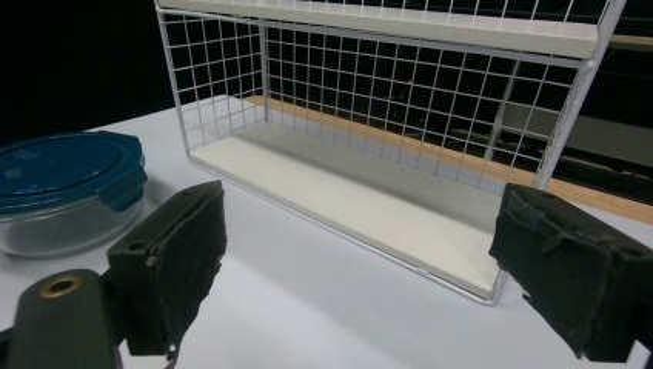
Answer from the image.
Query: I want to know how far the surface at (x=145, y=340) is from the camera. Roughly is fine. Don't use digits.
Result: seven centimetres
Query: What distance is there between the surface at (x=294, y=299) and the surface at (x=56, y=246)? Roughly is fine. Don't use digits.
Result: twenty-two centimetres
Query: distance from camera to the surface at (x=285, y=268)? Roughly is fine. Don't use digits.
Result: thirty centimetres
Query: Not the pixel distance, the real one: how far is the surface at (x=285, y=268) from the surface at (x=399, y=223)? Roughly is fine. Don't use digits.
Result: twelve centimetres
Query: How far are the surface at (x=145, y=340) and the surface at (x=407, y=22) from each other? Roughly is fine. Don't use digits.
Result: twenty-two centimetres
Query: So how far away from us is the surface at (x=294, y=299) in this picture? Roughly is fine. Don't use digits.
Result: twenty-seven centimetres
